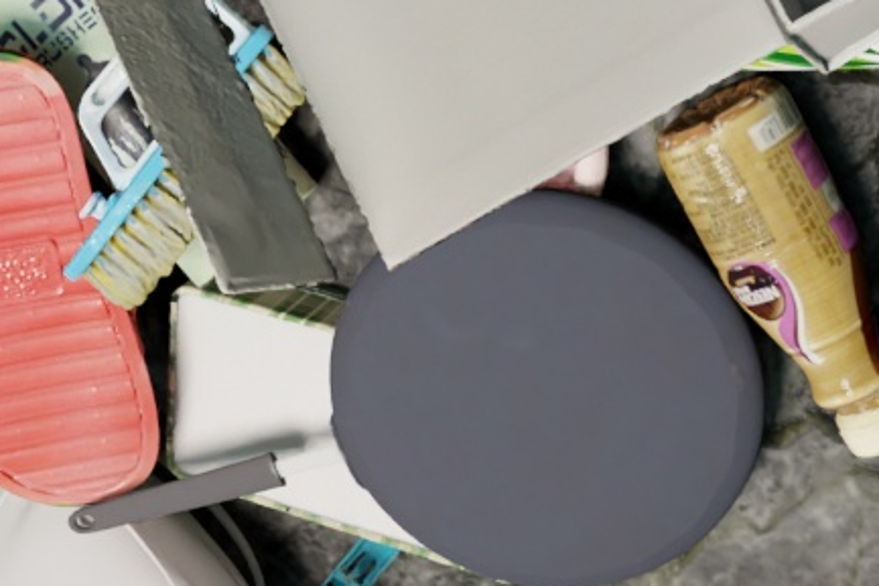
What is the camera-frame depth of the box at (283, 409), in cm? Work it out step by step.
Opposite edges: (175, 291), (451, 564)
Physical size across the view ~ 19.3 cm
Size in the image = sqrt((451 - 175)**2 + (564 - 291)**2) = 388 px
Focal length ~ 1860 px
Distance from the camera = focal length * physical size / size in the image = 1860 * 19.3 / 388 = 92.5 cm
